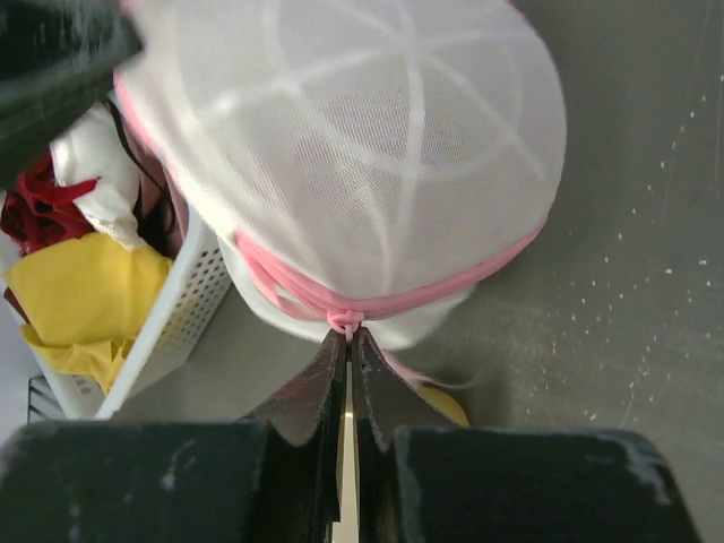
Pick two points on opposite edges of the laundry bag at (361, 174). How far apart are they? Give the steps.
Real size: about 12.7 cm
Edge pixels: (172, 174), (560, 174)
Size in the image = 560 - 172 = 388 px
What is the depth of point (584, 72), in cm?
26.1
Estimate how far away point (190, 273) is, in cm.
31.8
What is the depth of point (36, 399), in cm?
65.6
